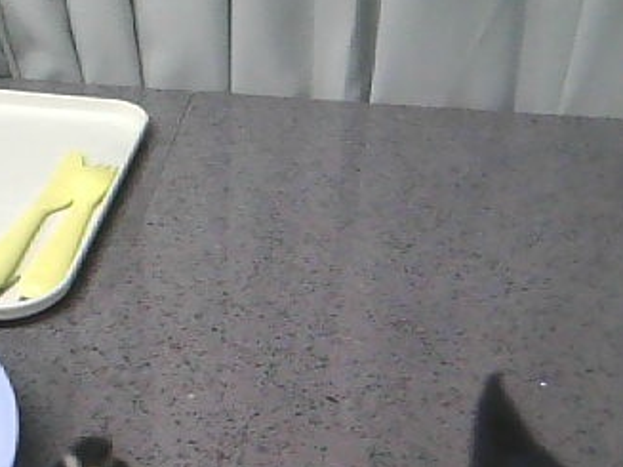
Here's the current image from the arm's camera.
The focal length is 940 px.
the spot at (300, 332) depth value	492 millimeters
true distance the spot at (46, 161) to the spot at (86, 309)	167 millimeters
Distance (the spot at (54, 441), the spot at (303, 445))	112 millimeters
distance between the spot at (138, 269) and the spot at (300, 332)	106 millimeters
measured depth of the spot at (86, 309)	498 millimeters
